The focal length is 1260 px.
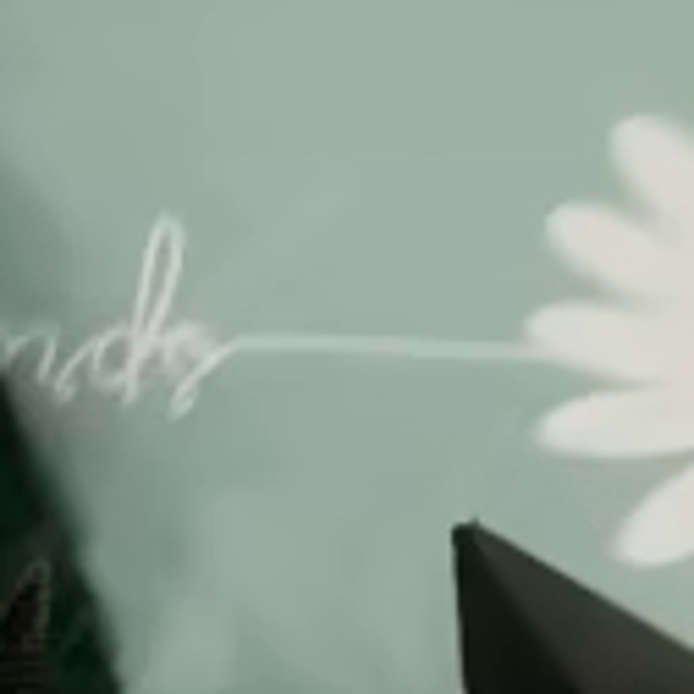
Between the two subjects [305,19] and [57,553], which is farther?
[57,553]

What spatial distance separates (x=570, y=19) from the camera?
0.712 feet

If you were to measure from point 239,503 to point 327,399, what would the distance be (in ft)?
0.12

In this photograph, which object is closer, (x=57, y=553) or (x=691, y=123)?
(x=691, y=123)

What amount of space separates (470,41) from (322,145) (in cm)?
3.4

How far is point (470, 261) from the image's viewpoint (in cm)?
23.8

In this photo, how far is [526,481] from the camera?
25.1 centimetres

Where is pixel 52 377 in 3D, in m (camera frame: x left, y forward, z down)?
(0.066, 0.279, 0.007)

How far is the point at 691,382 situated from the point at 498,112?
0.06 m

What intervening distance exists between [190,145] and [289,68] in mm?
26

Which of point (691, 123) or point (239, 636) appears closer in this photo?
point (691, 123)

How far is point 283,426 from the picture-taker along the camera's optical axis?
265 mm

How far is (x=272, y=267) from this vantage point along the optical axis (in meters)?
0.25

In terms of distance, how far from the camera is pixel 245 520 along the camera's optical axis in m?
0.28

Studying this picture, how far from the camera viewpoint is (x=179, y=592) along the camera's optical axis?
293 mm

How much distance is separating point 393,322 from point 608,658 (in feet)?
0.36

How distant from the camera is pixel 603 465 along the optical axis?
9.64 inches

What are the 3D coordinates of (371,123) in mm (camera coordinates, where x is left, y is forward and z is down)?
(-5, 234, -41)

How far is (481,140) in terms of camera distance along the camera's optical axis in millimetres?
229

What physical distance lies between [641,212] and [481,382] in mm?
45

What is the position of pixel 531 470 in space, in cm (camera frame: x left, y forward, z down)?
(-3.6, 25.0, 2.4)
